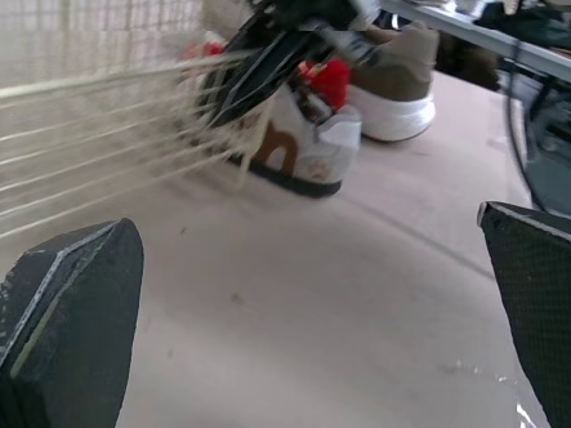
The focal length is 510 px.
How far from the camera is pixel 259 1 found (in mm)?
281

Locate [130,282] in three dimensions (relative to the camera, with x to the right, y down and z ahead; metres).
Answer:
(-0.028, 0.012, 0.091)

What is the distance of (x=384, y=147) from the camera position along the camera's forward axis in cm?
48.8

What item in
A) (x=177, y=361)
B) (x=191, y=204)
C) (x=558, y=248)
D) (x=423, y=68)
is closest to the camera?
(x=558, y=248)

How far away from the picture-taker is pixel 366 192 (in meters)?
0.407

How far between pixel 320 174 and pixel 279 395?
18.3cm

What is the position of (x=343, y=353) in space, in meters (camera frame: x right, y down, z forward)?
(0.029, 0.070, 0.262)

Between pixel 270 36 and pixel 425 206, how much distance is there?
19.5cm

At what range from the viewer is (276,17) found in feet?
0.921

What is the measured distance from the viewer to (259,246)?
1.033ft

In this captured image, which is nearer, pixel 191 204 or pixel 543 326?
pixel 543 326

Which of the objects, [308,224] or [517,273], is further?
[308,224]

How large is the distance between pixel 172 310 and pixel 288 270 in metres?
0.079

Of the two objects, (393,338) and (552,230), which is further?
(393,338)

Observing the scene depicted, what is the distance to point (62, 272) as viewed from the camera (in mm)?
68

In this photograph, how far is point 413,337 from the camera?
287 millimetres

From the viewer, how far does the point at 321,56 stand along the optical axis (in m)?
0.316

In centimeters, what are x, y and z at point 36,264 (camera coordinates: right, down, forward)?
(-3.5, 0.7, 7.0)

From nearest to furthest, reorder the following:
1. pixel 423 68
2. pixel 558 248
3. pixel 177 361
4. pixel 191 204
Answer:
pixel 558 248, pixel 177 361, pixel 191 204, pixel 423 68

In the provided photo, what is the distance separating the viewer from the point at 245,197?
0.353 metres

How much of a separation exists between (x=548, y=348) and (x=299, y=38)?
0.784 feet

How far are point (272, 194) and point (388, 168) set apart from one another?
0.134 meters

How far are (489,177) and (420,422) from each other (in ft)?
1.014
